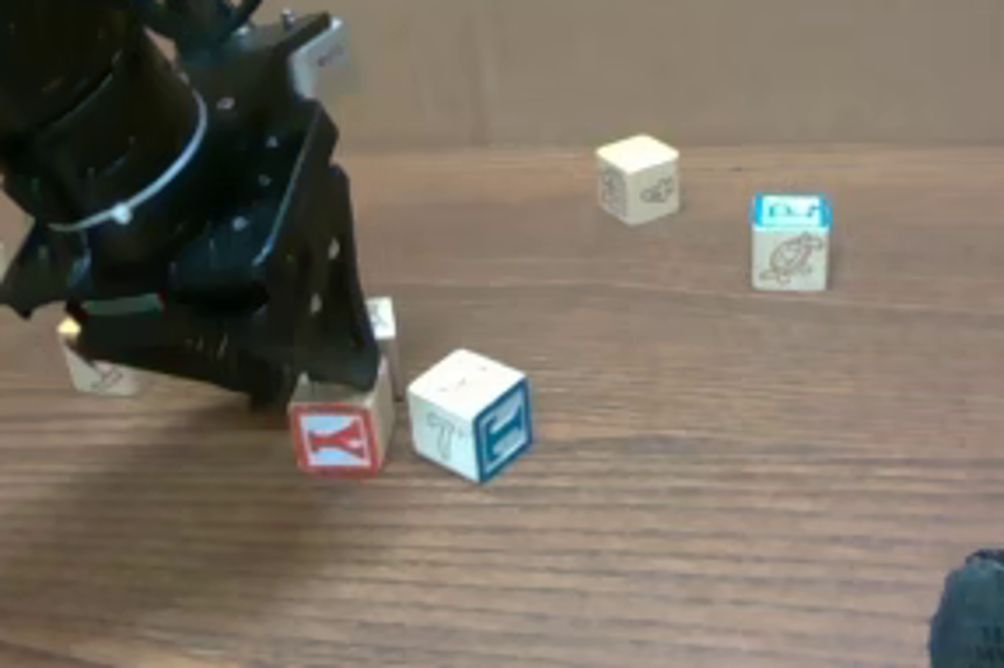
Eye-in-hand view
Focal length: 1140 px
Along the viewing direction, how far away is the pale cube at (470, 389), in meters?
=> 0.39 m
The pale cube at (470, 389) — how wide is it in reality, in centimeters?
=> 4 cm
